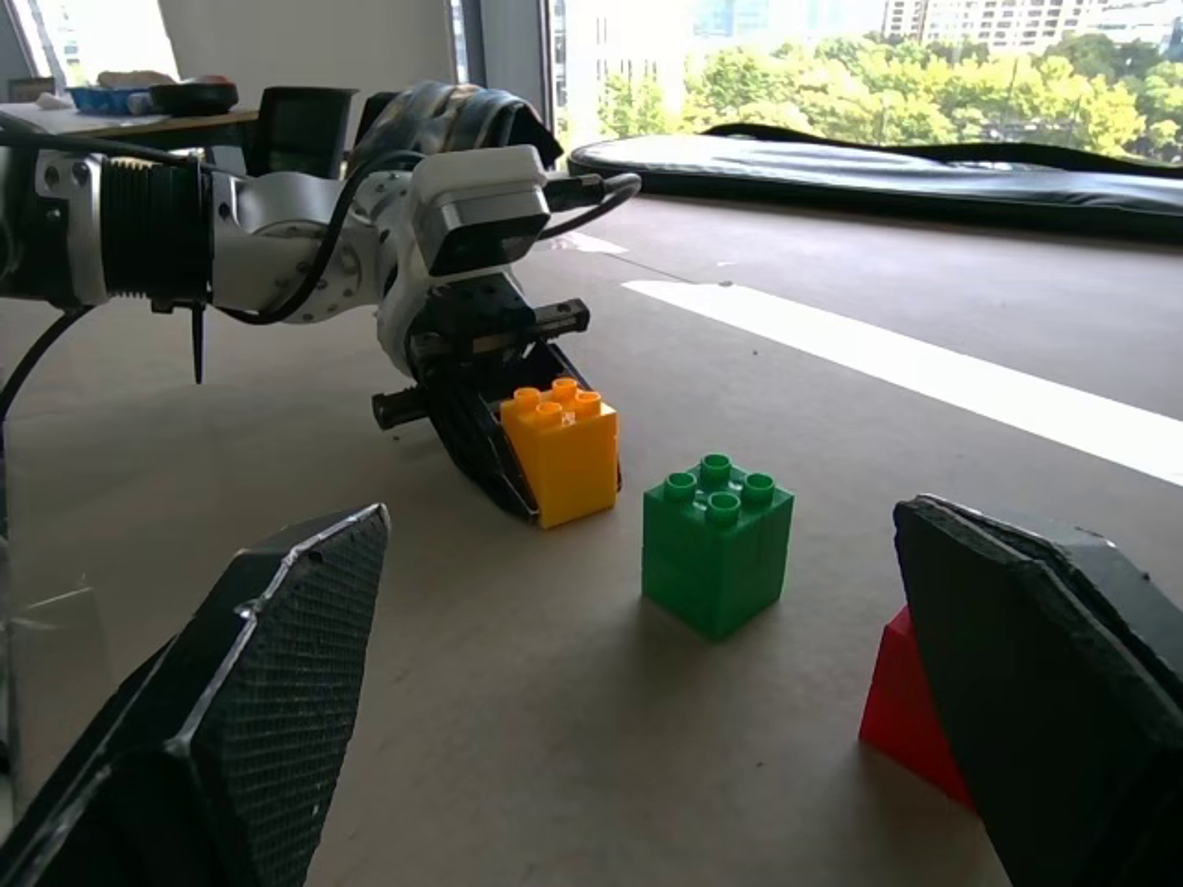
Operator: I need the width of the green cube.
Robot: 42mm
